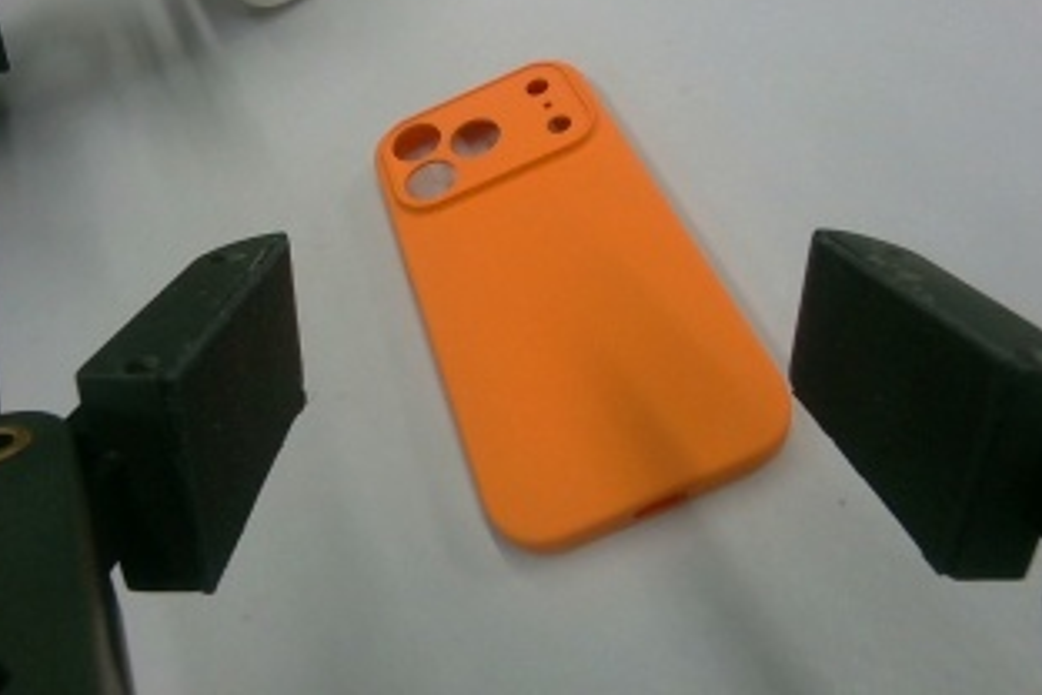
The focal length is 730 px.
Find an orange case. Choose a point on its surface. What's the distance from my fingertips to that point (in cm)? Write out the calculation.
Where the fingertips would meet: at (554, 336), depth ≈ 11.2 cm
Orange case: at (612, 379), depth ≈ 17.4 cm
Ahead = object depth - fingertip depth = 17.4 - 11.2 = 6.2 cm
Right of the fingertips ≈ 1.9 cm
Down from the fingertips ≈ 1.4 cm
Distance = √(ahead² + right² + down²) = √(6.2² + 1.9² + 1.4²) = 6.6 cm
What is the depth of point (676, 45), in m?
0.250
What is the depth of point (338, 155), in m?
0.265
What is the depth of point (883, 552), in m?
0.148
